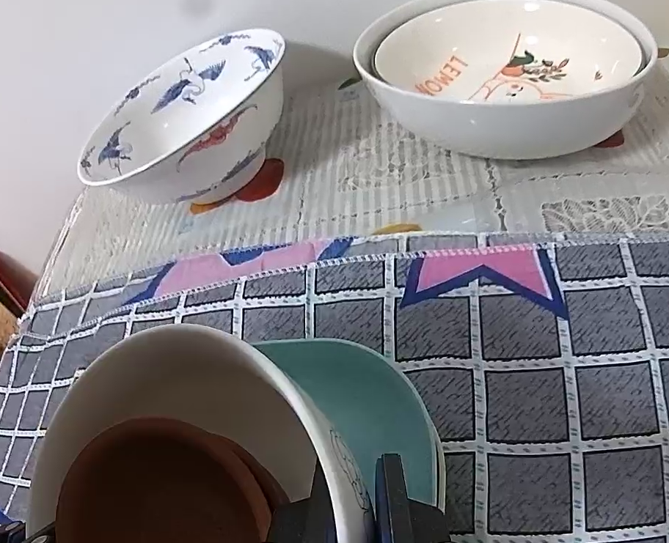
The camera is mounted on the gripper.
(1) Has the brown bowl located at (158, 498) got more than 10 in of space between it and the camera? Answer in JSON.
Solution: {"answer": false}
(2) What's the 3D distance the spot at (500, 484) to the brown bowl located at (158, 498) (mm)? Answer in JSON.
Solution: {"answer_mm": 130}
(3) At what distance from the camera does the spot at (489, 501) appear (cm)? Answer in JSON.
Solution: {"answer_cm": 15.4}
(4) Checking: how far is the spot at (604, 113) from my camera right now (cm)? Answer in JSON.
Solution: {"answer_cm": 19.6}
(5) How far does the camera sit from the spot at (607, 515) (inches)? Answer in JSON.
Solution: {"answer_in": 5.4}
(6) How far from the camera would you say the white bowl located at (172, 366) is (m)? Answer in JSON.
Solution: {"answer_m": 0.135}
